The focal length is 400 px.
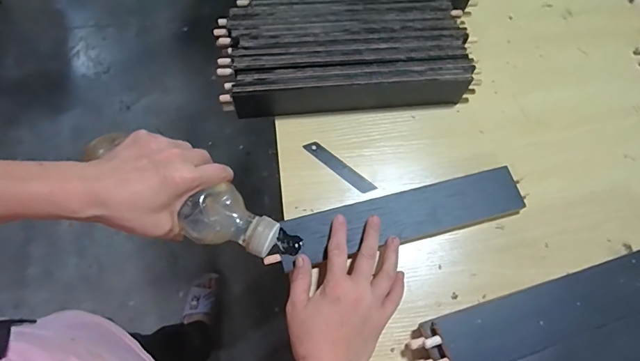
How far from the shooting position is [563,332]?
0.390m

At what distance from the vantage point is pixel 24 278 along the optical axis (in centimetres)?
118.3

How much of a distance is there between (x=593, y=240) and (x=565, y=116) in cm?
16.7

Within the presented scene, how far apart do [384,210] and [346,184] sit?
0.190 feet

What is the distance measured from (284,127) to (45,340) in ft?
1.058

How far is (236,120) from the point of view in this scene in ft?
4.783

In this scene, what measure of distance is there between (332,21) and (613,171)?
0.401m

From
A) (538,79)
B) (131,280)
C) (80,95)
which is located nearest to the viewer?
(538,79)

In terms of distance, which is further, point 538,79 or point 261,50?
point 538,79

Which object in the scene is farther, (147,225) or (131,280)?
(131,280)

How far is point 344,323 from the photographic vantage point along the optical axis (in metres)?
0.382

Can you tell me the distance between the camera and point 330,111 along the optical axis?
519 millimetres

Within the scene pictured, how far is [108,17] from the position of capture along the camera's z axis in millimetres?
1649

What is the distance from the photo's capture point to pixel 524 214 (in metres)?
0.478

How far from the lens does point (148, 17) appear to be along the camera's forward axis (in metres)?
1.675

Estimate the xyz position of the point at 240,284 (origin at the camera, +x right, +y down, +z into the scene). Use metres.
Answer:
(-0.258, 0.337, 1.303)

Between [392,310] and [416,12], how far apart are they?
366 mm

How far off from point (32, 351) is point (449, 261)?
0.404 meters

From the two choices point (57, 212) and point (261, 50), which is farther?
point (261, 50)

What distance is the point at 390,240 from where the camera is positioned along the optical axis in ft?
1.429

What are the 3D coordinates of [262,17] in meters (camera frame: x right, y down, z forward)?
(-0.072, -0.205, 0.505)

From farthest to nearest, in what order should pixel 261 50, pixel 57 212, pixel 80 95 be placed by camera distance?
1. pixel 80 95
2. pixel 261 50
3. pixel 57 212

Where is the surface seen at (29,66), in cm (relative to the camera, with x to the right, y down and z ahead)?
(-117.2, -45.9, 162.1)
